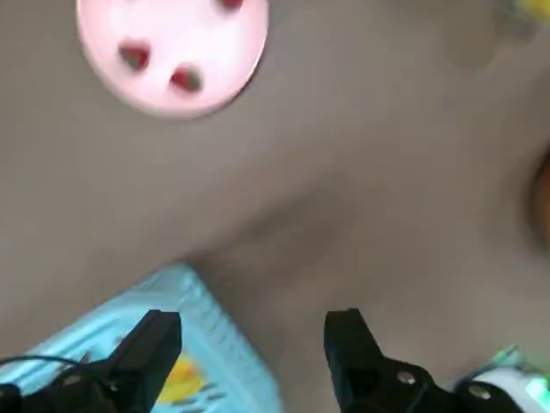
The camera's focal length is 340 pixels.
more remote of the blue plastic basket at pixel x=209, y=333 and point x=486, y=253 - Point x=486, y=253
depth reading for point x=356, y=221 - 464 millimeters
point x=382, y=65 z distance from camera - 422 millimeters
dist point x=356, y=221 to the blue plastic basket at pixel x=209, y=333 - 256 millimeters
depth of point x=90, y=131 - 400 millimeters
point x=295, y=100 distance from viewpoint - 419 millimeters
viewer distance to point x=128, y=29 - 375 millimeters
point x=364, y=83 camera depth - 424 millimeters
